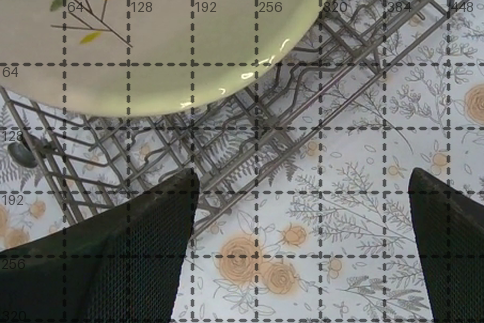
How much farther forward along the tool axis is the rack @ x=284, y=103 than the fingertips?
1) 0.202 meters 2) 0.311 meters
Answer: 1
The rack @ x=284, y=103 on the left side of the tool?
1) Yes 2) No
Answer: 1
